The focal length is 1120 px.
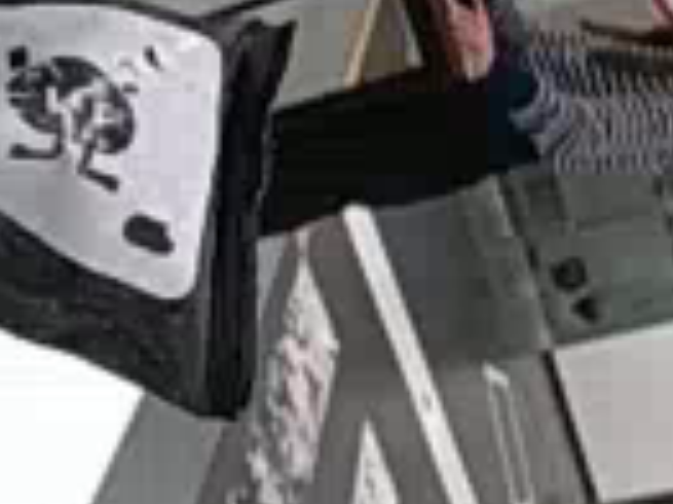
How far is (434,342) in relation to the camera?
18.411 feet

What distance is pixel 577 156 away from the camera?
79.07 inches

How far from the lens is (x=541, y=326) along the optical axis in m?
7.08

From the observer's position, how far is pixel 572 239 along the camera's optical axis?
6977mm

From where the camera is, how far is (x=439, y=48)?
184.2 cm

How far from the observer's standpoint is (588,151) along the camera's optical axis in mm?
2003

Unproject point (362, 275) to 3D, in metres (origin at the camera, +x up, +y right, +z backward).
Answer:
(-0.091, 0.098, -4.911)

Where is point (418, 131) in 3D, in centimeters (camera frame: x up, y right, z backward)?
(21.6, 14.0, -197.8)

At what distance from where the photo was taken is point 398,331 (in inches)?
203.14

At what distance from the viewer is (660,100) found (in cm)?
197.8

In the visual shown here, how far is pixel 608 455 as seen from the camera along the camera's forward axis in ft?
23.41

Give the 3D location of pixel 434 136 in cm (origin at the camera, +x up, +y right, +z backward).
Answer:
(20.6, 16.7, -197.9)
